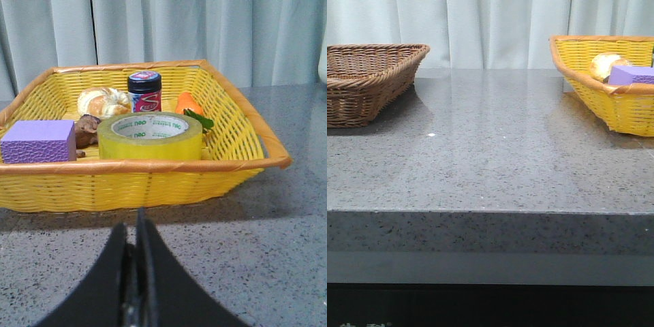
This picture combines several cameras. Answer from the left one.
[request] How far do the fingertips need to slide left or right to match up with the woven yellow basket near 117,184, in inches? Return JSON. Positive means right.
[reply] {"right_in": -0.5}
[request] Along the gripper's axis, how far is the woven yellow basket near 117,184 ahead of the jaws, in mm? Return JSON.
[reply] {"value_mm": 152}
